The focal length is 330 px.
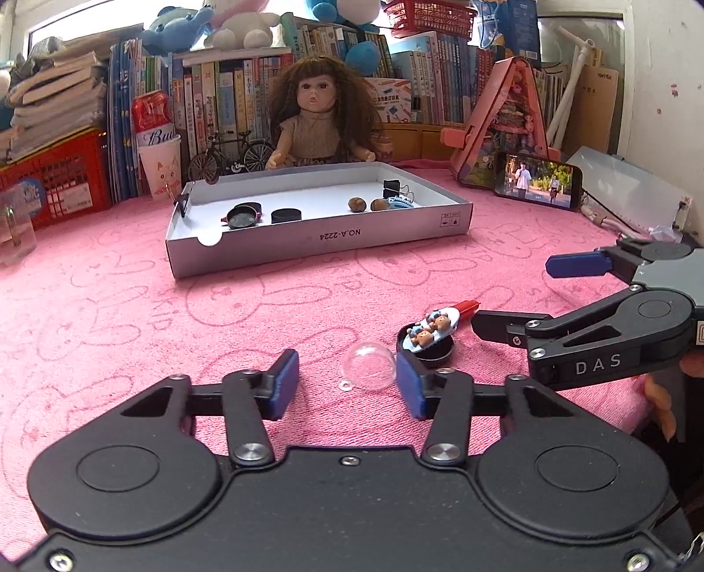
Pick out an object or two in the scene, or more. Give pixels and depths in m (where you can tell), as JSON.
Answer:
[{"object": "clear dome", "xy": [368, 366]}, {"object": "white tray", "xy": [317, 244], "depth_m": 0.283}, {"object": "pink cloth", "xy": [132, 308], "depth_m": 0.213}]

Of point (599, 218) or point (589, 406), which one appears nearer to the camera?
point (589, 406)

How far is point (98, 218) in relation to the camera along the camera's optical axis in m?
0.413

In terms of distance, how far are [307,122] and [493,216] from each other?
331 millimetres

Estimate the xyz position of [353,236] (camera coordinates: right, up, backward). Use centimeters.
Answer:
(0.4, 3.6, -29.3)

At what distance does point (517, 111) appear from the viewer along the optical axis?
465mm

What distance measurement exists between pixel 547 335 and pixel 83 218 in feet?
2.101

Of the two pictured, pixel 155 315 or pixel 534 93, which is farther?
pixel 534 93

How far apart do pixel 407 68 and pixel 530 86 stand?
0.941 feet

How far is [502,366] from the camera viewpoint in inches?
6.94

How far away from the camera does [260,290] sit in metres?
0.240

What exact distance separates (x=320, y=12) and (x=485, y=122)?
1.306 feet

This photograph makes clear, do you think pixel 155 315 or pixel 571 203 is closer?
pixel 155 315

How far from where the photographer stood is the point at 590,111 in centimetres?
60.2

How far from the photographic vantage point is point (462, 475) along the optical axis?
5.2 centimetres

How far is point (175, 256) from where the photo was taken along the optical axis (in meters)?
0.238

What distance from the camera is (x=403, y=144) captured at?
645 millimetres

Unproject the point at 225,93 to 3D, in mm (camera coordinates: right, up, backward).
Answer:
(-234, 348, -519)
